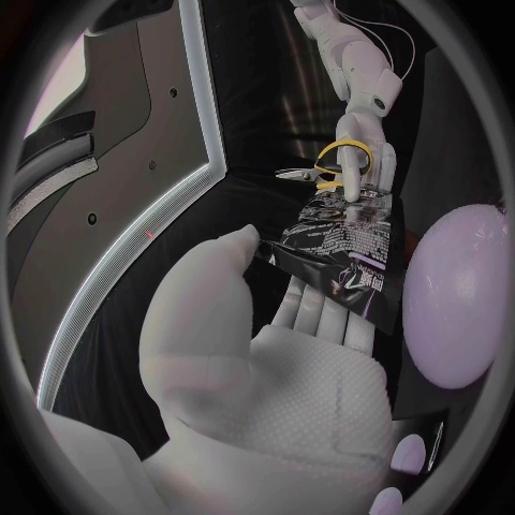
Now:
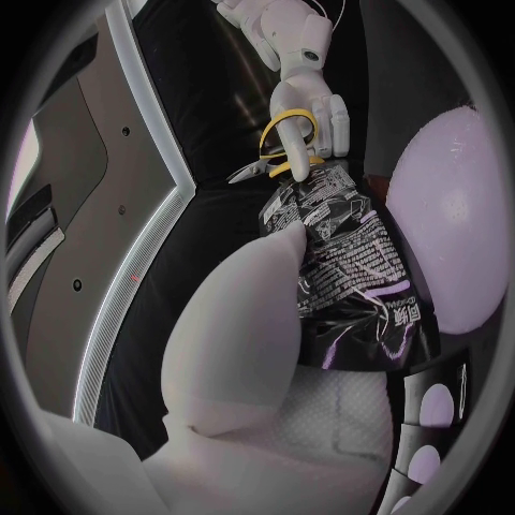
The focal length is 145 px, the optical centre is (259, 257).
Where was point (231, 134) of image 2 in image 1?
[272, 134]
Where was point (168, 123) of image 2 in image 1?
[215, 101]
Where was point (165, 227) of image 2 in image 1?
[189, 198]
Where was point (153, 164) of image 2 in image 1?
[192, 134]
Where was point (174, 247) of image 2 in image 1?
[193, 219]
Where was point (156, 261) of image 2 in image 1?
[172, 225]
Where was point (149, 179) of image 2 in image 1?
[185, 147]
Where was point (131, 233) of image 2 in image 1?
[155, 190]
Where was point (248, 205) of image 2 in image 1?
[273, 207]
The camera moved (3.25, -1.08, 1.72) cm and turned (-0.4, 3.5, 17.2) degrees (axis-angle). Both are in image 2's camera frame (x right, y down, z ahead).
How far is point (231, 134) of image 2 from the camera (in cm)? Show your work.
In image 1: (272, 134)
Lens distortion: too large to triangulate
Estimated depth ≈ 113.2 cm
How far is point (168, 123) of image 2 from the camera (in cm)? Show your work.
In image 1: (215, 101)
Lens distortion: too large to triangulate
Estimated depth ≈ 105.9 cm
